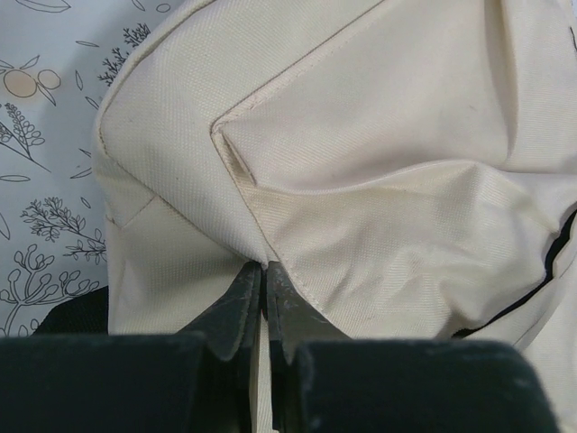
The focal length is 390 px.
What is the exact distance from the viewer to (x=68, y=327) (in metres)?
0.16

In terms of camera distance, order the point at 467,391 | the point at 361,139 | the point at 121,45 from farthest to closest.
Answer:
the point at 361,139
the point at 121,45
the point at 467,391

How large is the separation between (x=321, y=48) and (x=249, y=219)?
102mm

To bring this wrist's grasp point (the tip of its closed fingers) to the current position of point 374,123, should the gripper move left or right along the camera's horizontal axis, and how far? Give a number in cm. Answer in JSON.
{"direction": "right", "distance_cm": 5.6}

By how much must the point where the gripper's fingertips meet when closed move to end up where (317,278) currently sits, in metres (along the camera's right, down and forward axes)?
(0.023, 0.009, 0.037)

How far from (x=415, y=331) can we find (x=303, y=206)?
97 millimetres

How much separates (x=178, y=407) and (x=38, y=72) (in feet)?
0.57

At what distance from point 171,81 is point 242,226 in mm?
62

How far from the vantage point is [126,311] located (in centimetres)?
14.9

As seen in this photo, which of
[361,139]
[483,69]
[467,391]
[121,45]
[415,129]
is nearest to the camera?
[467,391]

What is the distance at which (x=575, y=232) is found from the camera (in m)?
0.29

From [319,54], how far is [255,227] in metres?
0.10

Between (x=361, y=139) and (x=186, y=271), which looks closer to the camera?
(x=186, y=271)

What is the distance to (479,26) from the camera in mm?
273

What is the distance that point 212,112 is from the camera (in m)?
0.16

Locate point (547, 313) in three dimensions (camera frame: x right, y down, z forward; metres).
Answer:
(0.172, 0.065, 0.263)

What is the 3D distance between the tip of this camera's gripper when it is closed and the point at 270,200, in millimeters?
39

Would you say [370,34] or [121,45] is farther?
[370,34]

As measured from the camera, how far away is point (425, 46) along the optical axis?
23.9 centimetres

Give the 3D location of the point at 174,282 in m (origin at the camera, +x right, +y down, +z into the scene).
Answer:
(-0.044, 0.025, 0.146)

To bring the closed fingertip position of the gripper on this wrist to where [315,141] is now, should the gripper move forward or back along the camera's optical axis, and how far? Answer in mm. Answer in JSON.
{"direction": "forward", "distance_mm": 42}

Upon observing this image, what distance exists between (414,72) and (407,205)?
0.266 feet

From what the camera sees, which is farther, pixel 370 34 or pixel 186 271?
pixel 370 34

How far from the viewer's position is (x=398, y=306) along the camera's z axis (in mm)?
208

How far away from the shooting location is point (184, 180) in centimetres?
14.0

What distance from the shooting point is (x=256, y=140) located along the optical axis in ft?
0.56

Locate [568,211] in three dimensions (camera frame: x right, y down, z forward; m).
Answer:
(0.207, -0.004, 0.295)
